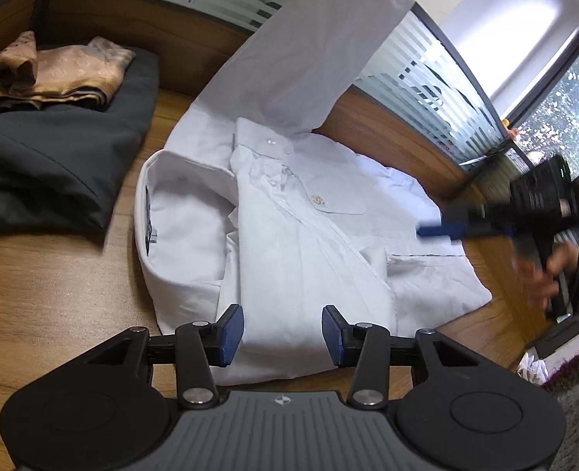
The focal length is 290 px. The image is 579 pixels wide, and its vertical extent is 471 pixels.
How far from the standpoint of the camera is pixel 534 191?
7.63 inches

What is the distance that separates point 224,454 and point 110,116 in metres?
0.266

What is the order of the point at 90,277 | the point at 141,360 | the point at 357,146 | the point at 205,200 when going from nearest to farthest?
the point at 141,360 → the point at 90,277 → the point at 205,200 → the point at 357,146

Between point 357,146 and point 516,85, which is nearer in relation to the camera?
point 357,146

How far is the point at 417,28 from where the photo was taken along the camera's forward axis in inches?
16.05

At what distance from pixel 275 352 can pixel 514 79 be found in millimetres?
1917

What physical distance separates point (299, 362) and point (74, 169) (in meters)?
0.213

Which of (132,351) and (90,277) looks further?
(90,277)

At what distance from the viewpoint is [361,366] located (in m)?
0.072

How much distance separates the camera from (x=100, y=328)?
15.6cm

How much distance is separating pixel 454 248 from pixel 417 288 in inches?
11.90

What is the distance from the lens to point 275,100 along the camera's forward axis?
390mm

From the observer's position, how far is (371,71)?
0.482m

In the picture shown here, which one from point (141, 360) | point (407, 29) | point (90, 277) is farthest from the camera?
point (407, 29)

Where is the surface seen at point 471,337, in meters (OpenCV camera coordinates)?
(0.324, 0.179, 0.420)

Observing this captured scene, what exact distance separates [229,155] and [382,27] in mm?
315

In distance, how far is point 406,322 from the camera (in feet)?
1.042

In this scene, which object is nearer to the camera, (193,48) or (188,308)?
(188,308)

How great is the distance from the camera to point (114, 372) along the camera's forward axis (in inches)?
2.36

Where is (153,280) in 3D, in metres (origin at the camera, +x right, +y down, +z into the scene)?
(-0.086, 0.028, 0.169)

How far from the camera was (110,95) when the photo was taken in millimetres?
221

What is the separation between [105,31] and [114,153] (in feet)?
0.847

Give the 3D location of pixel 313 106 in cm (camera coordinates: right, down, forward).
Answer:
(3.7, -20.2, 42.4)
